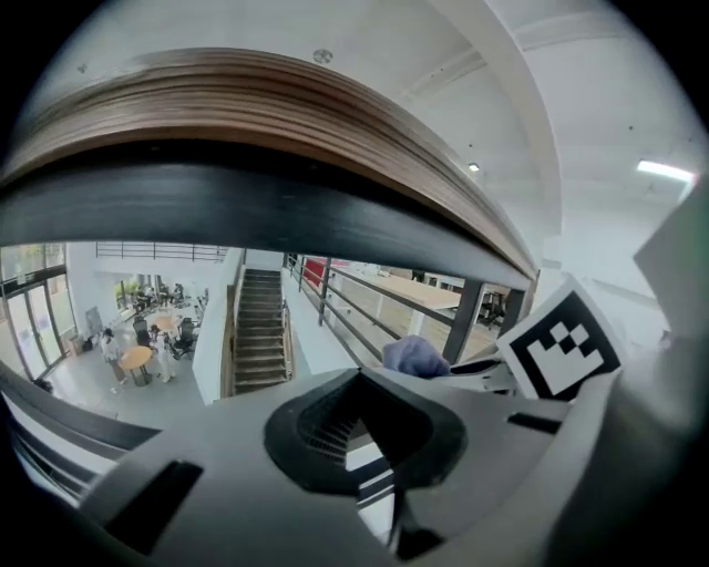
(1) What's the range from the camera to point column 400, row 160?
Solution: I'd estimate 6.0 inches.
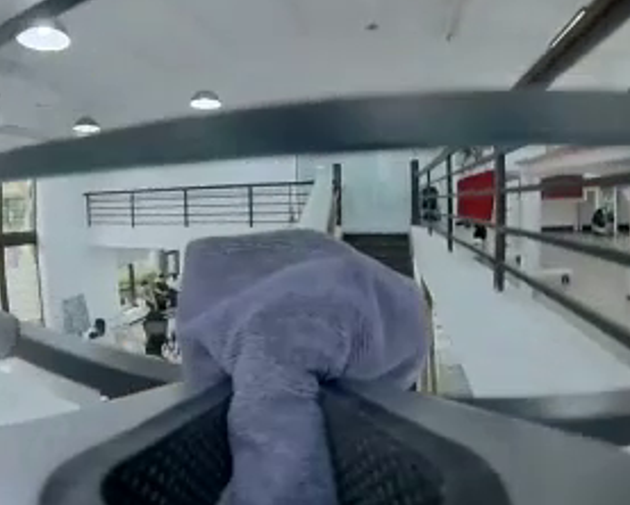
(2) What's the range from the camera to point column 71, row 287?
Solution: I'd estimate 294.1 inches.
